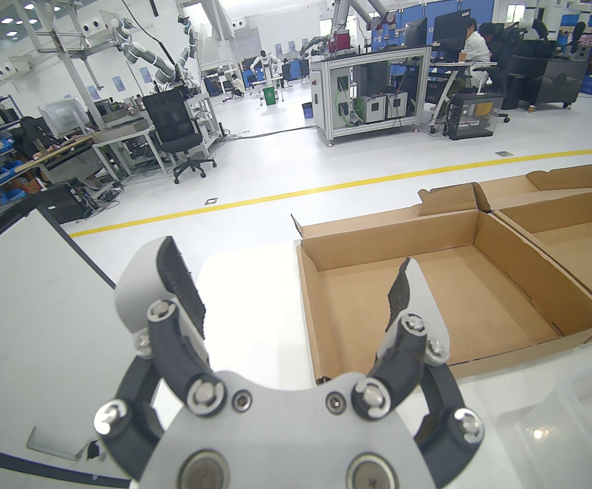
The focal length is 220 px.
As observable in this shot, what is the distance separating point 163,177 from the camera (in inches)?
121.44

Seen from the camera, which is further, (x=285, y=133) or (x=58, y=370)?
(x=285, y=133)

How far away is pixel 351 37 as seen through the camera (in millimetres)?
2503

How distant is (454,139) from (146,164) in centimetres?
446.7

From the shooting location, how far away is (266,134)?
145.48 inches

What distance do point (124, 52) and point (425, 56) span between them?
139.79 inches

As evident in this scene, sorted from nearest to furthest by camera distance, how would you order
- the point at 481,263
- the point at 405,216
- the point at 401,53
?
1. the point at 481,263
2. the point at 405,216
3. the point at 401,53

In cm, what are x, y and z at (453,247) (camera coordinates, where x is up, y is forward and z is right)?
(0.0, 38.8, 29.6)

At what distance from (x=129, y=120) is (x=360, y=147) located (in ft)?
10.991

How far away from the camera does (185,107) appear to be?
2.702 metres

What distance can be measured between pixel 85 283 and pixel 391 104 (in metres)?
3.410

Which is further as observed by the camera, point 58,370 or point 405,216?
point 405,216

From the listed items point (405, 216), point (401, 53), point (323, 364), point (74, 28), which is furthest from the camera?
point (74, 28)

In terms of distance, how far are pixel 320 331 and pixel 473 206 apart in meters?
0.353

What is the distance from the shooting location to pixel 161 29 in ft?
10.838

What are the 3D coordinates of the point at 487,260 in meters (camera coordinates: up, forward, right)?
(-0.020, 0.354, 0.332)

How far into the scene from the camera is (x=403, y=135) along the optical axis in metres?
2.723

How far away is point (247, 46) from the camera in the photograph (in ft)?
16.555

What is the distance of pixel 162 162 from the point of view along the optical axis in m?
3.071

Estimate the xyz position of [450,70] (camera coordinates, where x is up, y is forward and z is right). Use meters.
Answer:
(2.164, 2.493, 1.970)

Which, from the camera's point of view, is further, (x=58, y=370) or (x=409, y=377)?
(x=58, y=370)

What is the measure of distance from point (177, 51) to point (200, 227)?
3.691 m

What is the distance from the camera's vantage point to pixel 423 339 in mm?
78
